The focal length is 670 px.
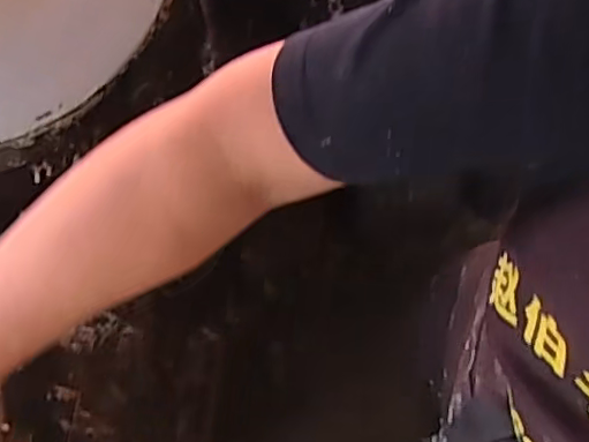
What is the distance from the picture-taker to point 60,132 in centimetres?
56.4

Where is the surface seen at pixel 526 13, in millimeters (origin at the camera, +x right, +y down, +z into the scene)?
(81, -74, 233)

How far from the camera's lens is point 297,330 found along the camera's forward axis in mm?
1332

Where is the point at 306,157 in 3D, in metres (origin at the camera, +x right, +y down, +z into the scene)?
(0.005, -0.029, 0.298)

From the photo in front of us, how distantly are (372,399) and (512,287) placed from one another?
0.992 m

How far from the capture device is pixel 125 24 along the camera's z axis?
62.0cm

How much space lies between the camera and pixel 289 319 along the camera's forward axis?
133.1cm

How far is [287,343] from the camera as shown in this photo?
1.329m

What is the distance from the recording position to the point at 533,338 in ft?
1.092

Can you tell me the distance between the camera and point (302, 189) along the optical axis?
333 mm

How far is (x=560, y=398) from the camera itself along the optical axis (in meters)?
0.325

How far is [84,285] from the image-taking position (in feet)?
1.074

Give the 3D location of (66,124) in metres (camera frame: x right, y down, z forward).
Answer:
(-0.197, -0.085, 0.560)
